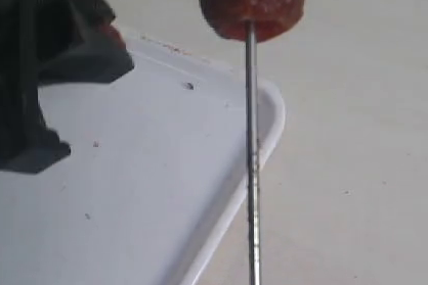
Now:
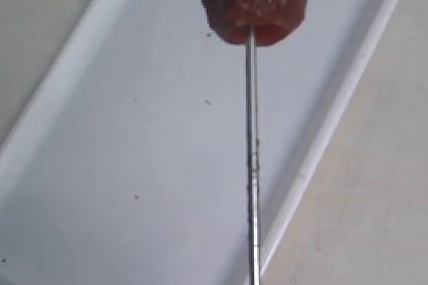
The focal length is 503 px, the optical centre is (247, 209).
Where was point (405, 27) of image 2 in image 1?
[279, 175]
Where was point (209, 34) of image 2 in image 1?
[98, 144]
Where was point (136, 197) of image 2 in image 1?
out of view
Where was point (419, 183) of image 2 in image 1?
out of view
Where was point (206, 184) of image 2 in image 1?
out of view
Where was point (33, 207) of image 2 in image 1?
out of view
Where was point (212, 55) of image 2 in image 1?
[98, 167]
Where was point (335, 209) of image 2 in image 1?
out of view
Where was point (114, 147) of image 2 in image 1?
out of view
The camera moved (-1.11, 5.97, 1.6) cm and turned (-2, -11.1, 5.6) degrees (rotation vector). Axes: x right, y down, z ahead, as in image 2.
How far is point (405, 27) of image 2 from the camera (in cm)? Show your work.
Match in image 1: (279, 175)
Lens distortion: small
With the camera's turn undone = (279, 175) rotated by (2, 11.1, -5.6) degrees = (375, 148)
Disparity in y = 148 - 27 = 121 px
Pixels from centre = 148 - 209 = -61 px
Depth = (focal length · move down - pixels from centre · move ahead) / disparity = (503 · 5.97 - (-61) · 1.6) / 121 = (3002.91 - (-97.6)) / 121 = 3100.51 / 121 = 25.6 cm
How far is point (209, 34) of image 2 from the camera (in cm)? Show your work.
Match in image 1: (98, 144)
Lens distortion: small
With the camera's turn undone = (98, 144) rotated by (2, 11.1, -5.6) degrees = (193, 139)
Disparity in y = 139 - 34 = 105 px
Pixels from centre = 139 - 209 = -70 px
Depth = (focal length · move down - pixels from centre · move ahead) / disparity = (503 · 5.97 - (-70) · 1.6) / 105 = (3002.91 - (-112)) / 105 = 3114.91 / 105 = 29.7 cm
